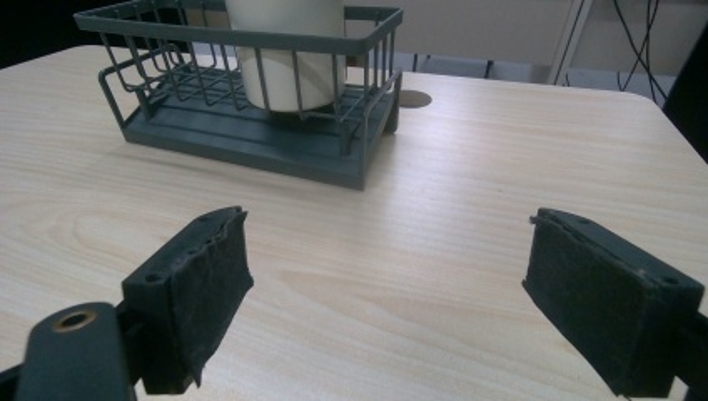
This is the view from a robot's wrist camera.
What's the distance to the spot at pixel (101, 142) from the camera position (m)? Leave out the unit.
0.331
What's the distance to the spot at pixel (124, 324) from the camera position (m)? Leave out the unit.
0.064
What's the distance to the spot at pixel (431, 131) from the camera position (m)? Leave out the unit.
0.336
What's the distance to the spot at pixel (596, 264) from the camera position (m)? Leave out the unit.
0.073
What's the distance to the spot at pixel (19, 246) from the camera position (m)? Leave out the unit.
0.230
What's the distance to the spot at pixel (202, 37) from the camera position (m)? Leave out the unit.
0.241
